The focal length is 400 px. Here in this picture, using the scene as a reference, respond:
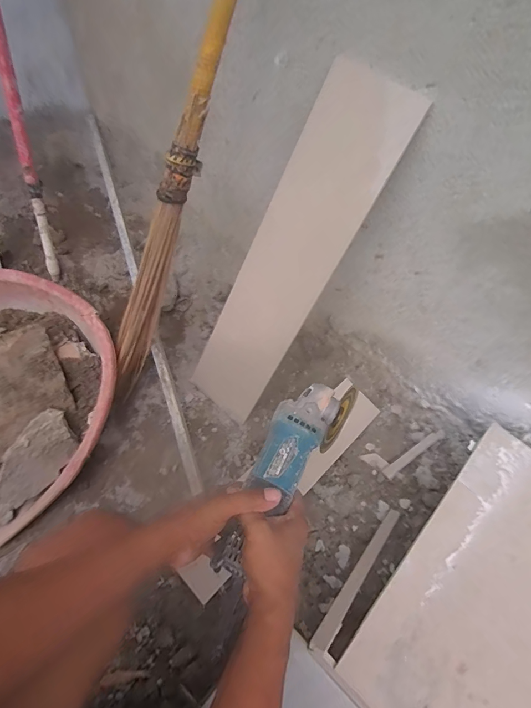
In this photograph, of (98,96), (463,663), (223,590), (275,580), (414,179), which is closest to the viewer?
(275,580)

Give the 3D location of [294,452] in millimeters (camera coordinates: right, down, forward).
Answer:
(34, 115, 462)

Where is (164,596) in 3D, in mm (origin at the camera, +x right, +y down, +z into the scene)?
(-156, 376, 614)

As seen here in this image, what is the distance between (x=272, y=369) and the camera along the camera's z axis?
2.300ft

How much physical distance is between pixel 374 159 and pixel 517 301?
0.27 metres

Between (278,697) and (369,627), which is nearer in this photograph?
(278,697)

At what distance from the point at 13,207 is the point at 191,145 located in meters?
0.65

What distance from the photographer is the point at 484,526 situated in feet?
1.78

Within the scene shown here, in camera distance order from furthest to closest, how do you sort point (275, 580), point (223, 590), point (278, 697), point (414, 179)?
point (223, 590) > point (414, 179) > point (275, 580) > point (278, 697)

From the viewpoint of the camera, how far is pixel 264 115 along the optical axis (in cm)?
65.6

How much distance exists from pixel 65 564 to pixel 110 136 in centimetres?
98.4

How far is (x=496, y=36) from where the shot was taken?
1.317 feet

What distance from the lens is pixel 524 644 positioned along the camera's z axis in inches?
18.53

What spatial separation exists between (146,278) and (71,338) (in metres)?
0.22

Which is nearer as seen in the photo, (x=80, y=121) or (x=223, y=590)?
(x=223, y=590)

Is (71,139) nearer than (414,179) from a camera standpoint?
No

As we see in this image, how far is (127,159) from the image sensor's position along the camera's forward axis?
39.43 inches

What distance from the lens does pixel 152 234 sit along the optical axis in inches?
23.98

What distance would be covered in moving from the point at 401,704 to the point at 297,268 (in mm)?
557

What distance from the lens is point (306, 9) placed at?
20.05 inches

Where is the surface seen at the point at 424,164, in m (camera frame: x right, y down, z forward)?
(0.210, -0.251, 0.525)

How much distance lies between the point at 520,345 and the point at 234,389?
468 mm

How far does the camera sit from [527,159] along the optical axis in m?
0.44
